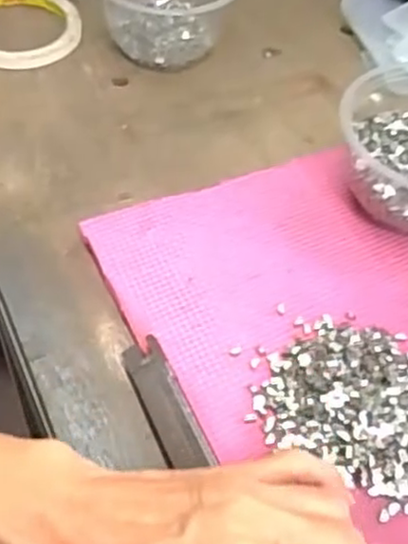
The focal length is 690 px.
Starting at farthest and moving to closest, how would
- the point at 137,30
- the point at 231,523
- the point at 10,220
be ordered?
1. the point at 137,30
2. the point at 10,220
3. the point at 231,523

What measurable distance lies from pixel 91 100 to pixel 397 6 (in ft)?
0.921

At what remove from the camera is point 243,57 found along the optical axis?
548mm

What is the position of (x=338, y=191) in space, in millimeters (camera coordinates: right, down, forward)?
(89, -53, 458)

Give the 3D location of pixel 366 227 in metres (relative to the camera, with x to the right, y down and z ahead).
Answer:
(0.104, -0.028, 0.444)

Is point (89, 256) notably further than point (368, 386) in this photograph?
Yes

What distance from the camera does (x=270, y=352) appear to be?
1.236ft

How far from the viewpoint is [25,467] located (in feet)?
0.930

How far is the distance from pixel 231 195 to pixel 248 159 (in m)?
0.039

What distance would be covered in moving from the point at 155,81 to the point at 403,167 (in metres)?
0.203

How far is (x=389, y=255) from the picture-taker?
16.98 inches

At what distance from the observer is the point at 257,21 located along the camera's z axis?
0.574 metres

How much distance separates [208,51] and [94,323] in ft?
0.854

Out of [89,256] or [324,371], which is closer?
[324,371]

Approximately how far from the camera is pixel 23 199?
443 mm

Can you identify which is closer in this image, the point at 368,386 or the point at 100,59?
the point at 368,386

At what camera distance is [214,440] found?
0.348m

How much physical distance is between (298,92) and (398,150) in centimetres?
12.7

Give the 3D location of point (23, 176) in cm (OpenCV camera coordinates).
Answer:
(-11.9, -6.3, 45.1)

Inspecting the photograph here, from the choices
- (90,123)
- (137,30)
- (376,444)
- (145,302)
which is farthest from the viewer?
(137,30)

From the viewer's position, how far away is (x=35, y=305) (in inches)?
15.59

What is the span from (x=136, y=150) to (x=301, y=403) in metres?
0.221

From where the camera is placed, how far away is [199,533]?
0.814ft
